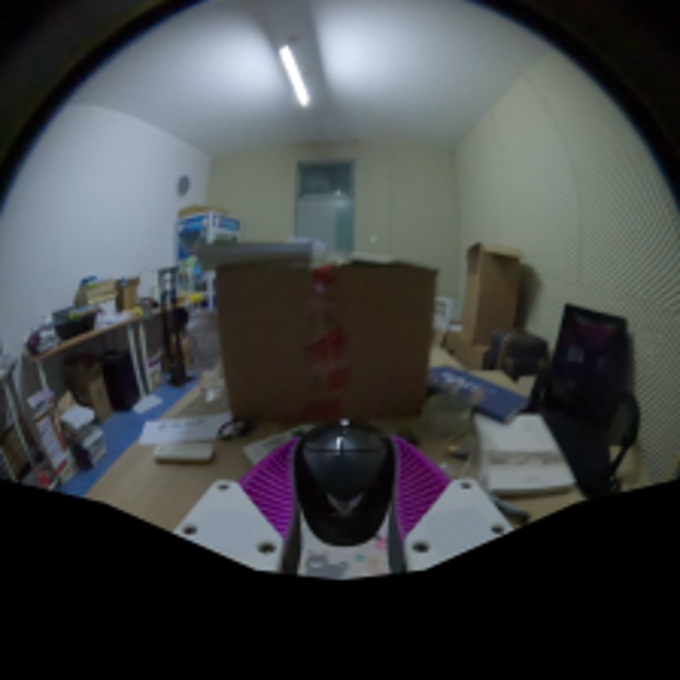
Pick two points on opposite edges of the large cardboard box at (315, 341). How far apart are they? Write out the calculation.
Physical size ~ 40.0 cm
Opposite edges: (221, 340), (428, 344)
Size in the image = sqrt((428 - 221)**2 + (344 - 340)**2) = 207 px
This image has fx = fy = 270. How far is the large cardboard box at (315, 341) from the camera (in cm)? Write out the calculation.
Distance = focal length * physical size / size in the image = 270 * 40.0 / 207 = 52.2 cm
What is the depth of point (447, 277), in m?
3.598
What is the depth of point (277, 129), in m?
2.819
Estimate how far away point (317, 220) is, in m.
3.573
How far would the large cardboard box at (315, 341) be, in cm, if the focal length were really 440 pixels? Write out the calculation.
Distance = focal length * physical size / size in the image = 440 * 40.0 / 207 = 85.0 cm
